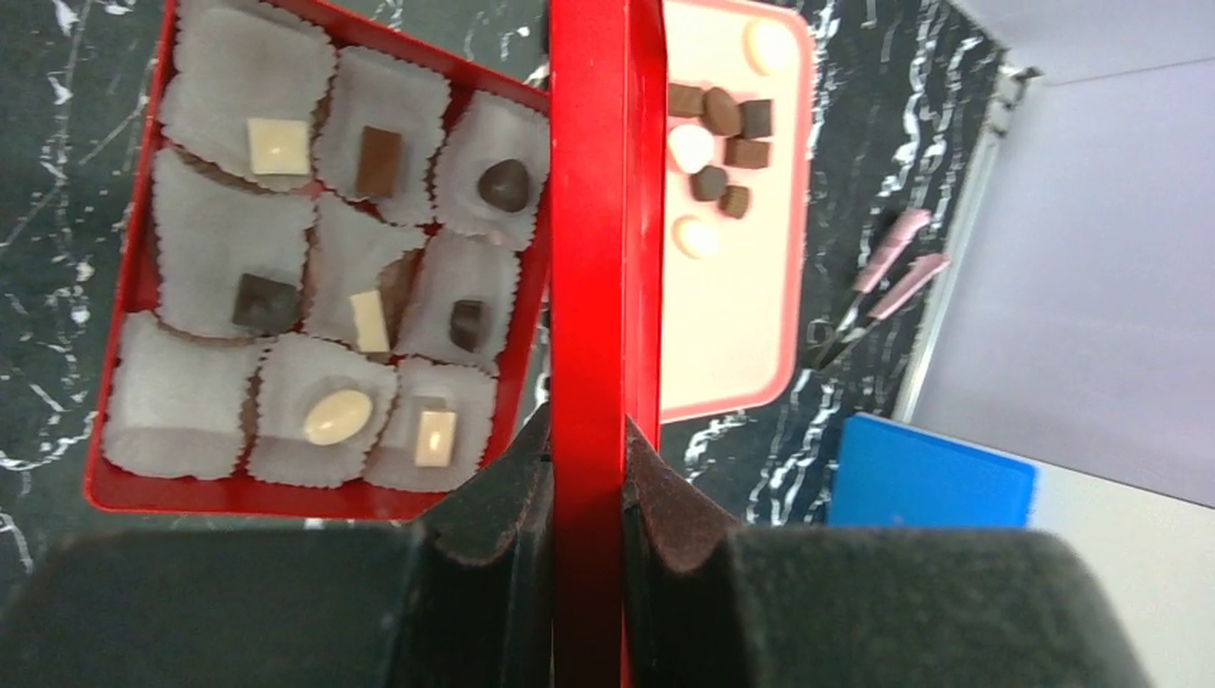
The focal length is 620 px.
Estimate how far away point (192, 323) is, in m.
0.317
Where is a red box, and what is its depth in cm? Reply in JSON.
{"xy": [119, 490], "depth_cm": 29.0}
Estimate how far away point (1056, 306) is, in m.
0.598
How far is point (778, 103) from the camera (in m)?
0.478
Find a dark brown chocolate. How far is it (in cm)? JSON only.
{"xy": [503, 187], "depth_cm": 37.0}
